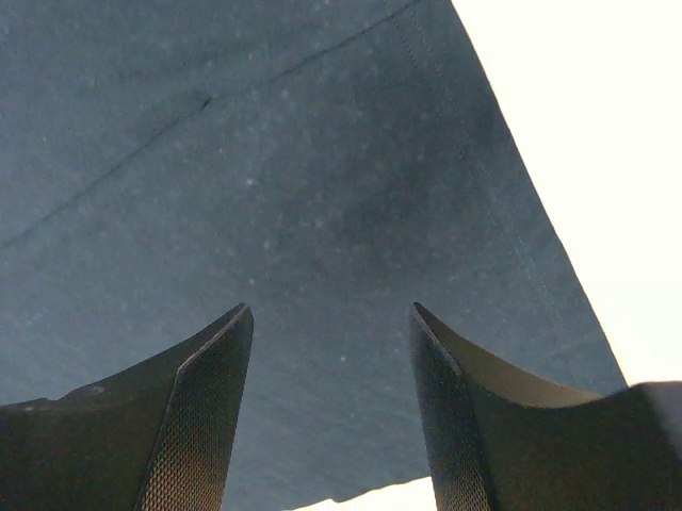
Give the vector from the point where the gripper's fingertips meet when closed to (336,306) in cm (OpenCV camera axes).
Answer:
(0.2, 0.5, 6.4)

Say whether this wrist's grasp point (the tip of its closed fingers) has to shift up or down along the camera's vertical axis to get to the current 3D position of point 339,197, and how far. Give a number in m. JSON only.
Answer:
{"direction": "up", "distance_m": 0.047}

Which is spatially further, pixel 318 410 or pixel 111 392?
pixel 318 410

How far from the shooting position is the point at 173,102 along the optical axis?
0.598 ft

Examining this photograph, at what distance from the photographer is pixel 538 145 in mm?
169

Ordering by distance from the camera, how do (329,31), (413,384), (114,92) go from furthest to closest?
(413,384) > (114,92) > (329,31)

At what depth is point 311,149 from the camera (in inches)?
7.18

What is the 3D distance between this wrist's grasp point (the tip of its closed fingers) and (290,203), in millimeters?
66

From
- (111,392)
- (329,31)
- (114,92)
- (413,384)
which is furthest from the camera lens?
(413,384)

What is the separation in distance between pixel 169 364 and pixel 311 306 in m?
0.124

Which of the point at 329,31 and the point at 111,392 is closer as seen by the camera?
the point at 111,392

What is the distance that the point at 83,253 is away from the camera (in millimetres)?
225

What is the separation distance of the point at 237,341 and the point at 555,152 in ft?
0.468

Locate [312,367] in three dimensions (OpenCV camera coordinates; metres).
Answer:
(-0.017, 0.060, 0.232)

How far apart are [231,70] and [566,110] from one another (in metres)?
0.135

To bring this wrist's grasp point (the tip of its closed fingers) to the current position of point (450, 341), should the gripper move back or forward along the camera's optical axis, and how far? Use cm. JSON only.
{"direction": "back", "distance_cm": 4.2}

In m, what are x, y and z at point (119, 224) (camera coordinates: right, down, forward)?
(-0.114, -0.018, 0.213)

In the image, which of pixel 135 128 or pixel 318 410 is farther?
pixel 318 410

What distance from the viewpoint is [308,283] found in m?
0.210

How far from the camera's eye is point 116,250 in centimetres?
22.1

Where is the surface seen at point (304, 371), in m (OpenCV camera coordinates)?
(-0.022, 0.062, 0.234)

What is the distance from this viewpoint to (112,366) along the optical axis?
258mm

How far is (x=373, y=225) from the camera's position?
7.56 inches

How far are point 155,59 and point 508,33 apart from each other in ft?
0.467

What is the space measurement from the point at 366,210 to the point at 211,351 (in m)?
0.104

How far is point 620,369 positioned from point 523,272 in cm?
7.5

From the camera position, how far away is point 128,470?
6.7 centimetres
